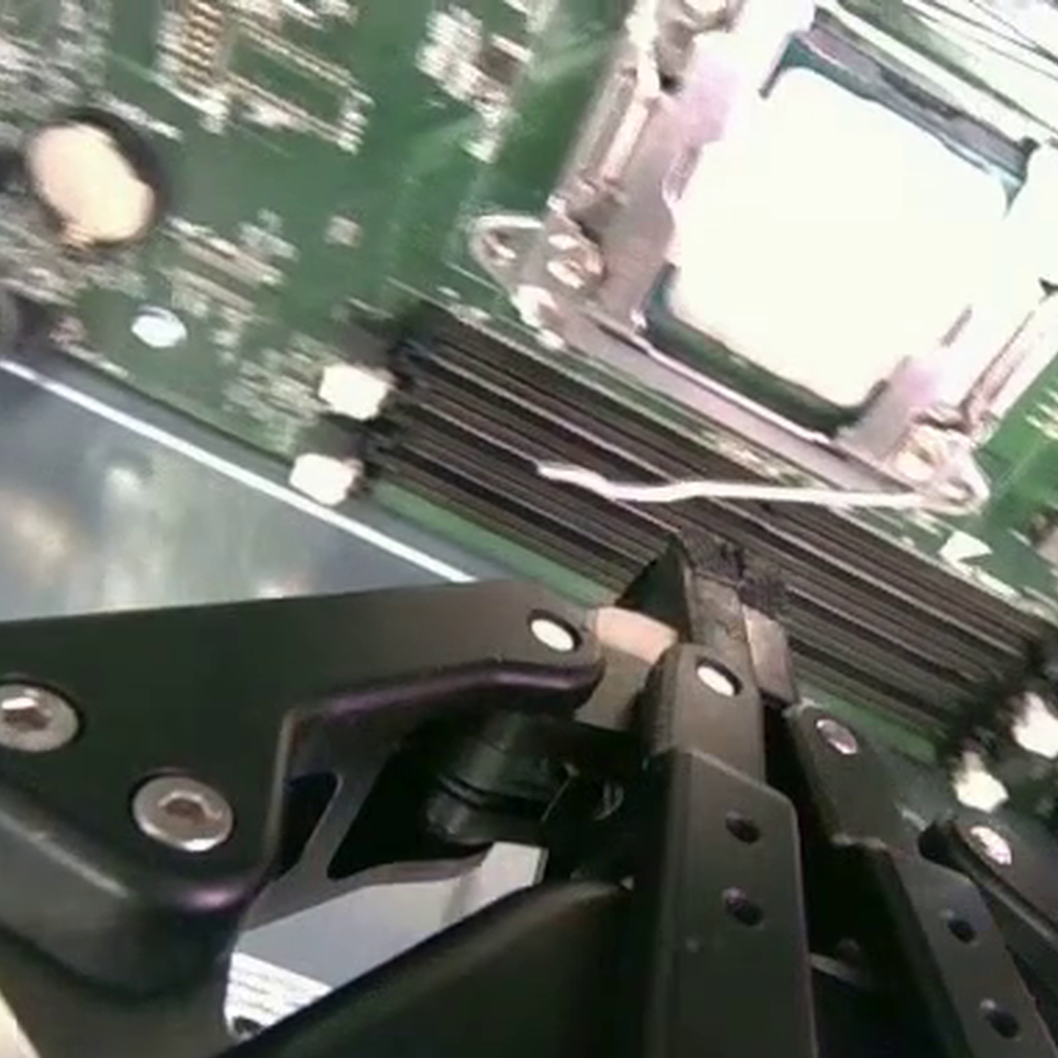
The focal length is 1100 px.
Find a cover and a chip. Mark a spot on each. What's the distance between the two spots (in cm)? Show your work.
Cover: at (616, 142), depth ≈ 16.8 cm
Chip: at (846, 225), depth ≈ 16.9 cm
Offset across the image ≈ 3.8 cm
Depth offset = 16.9 − 16.8 = 0.1 cm
Distance = √(offset across the image² + depth offset²) = √(3.8² + 0.1²) = 3.8 cm
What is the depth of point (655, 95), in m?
0.16
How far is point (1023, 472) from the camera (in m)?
0.20
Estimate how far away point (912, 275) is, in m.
0.17
